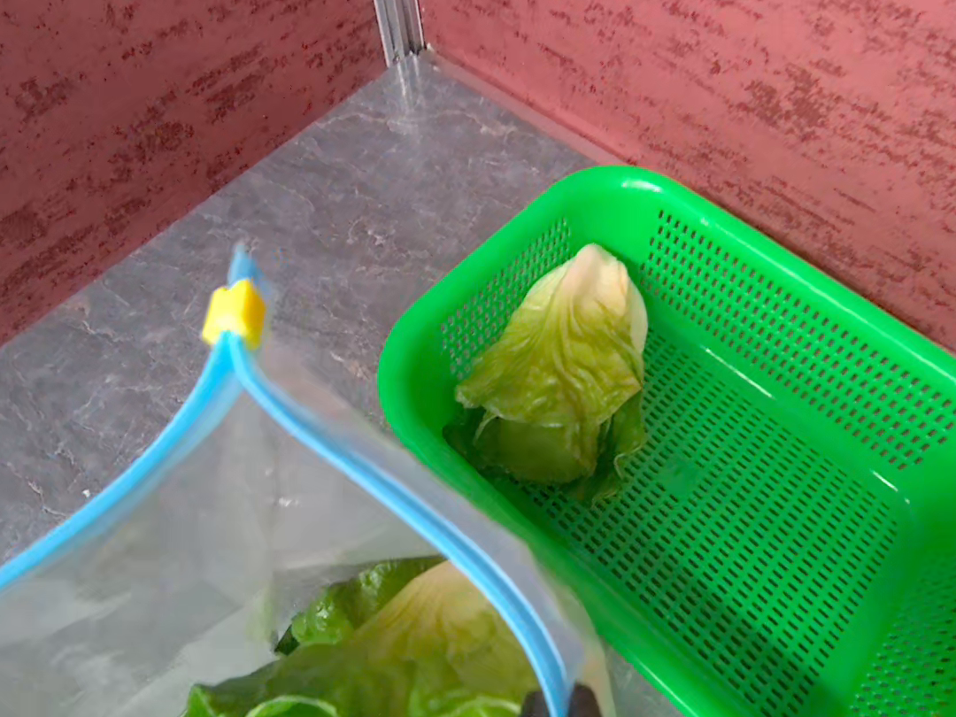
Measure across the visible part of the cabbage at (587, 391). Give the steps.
True size ~ 11.5 cm
Opposite edges: (503, 332), (645, 432)
Size in the image = sqrt((645 - 503)**2 + (432 - 332)**2) = 174 px
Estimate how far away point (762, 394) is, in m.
0.466
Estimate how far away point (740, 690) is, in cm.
37.1
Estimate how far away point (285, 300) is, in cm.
50.4
